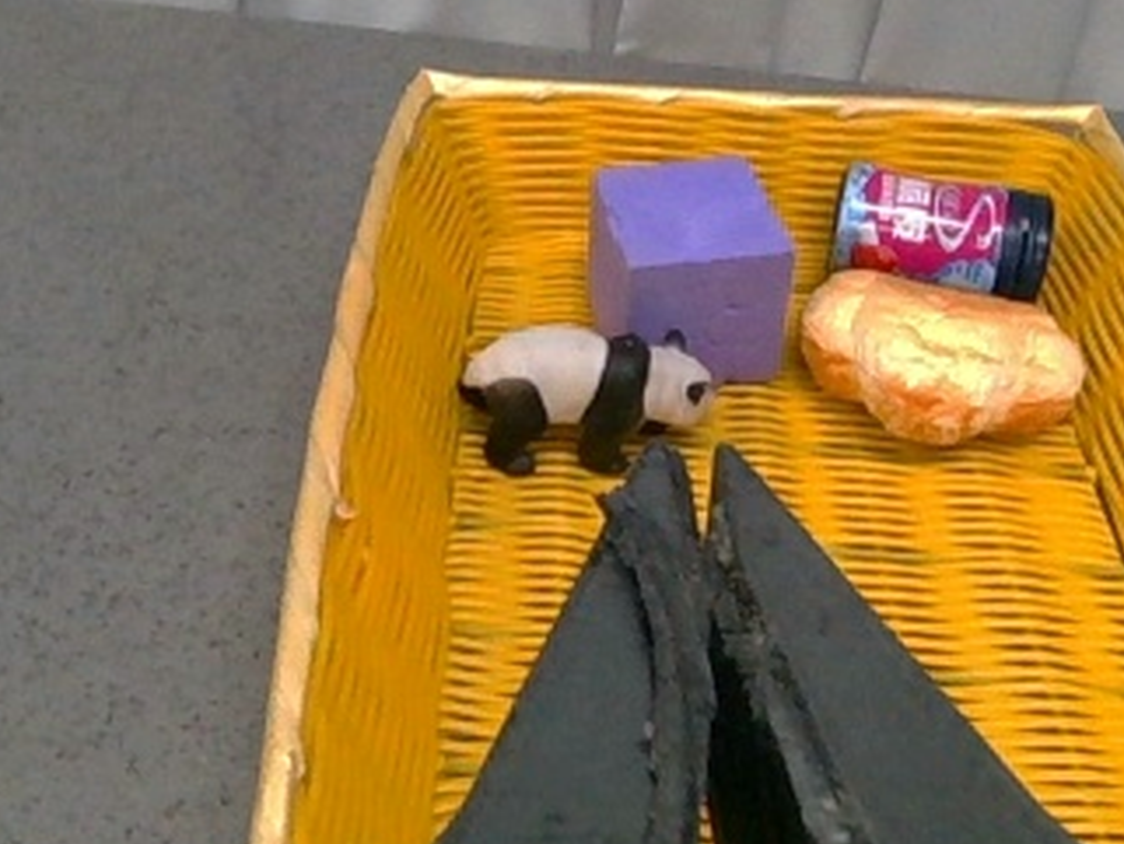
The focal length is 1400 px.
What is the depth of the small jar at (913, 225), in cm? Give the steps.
Real size: about 7.6 cm
Edge pixels: (837, 213), (1048, 248)
Size in pixels = sqrt((1048 - 837)^2 + (248 - 213)^2) = 214 px
Distance = focal length * real size / size in pixels = 1400 * 7.6 / 214 = 49.7 cm
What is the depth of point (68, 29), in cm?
70.4
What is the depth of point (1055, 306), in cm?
53.0
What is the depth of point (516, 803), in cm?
6.6
